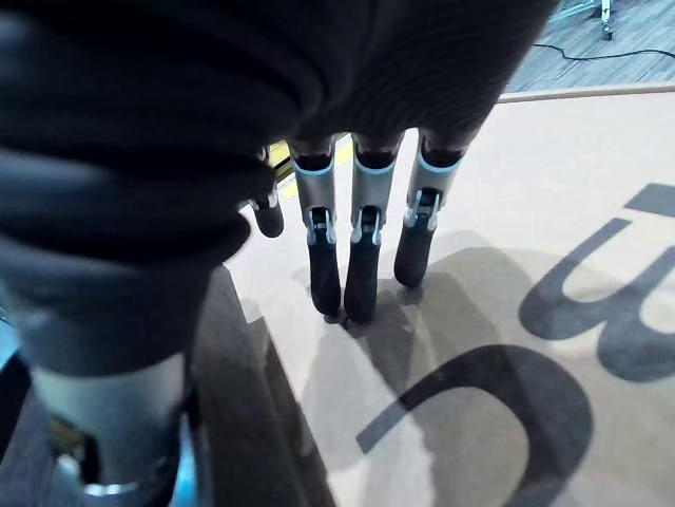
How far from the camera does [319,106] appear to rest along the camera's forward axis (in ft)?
0.23

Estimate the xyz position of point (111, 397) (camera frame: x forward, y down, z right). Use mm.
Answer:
(65, 25, -40)

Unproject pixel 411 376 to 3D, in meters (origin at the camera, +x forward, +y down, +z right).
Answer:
(0.128, 0.041, 0.036)

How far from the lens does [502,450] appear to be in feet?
0.31

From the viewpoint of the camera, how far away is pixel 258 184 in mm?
64

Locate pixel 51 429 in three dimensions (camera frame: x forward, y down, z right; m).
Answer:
(0.069, 0.033, -0.056)

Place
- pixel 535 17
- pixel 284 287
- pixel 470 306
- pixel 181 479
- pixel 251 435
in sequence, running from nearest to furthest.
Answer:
pixel 535 17 → pixel 181 479 → pixel 251 435 → pixel 470 306 → pixel 284 287

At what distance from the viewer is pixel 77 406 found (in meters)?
0.07

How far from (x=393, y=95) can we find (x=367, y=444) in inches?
4.40

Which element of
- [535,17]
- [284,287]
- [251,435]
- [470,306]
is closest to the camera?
[535,17]

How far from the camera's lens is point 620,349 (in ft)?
0.32

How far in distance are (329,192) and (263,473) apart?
95 millimetres

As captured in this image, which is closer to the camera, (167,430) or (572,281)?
(167,430)

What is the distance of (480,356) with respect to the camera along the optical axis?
0.12 meters

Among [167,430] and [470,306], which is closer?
[167,430]

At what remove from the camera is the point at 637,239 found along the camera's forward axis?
119mm

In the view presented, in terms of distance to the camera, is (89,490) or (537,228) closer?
(89,490)

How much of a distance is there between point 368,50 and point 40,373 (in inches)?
3.33

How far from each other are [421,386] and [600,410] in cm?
5.2

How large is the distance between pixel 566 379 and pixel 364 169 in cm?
8.9

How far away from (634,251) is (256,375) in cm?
14.8

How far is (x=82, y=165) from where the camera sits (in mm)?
46

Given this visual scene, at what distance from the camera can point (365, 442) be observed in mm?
121
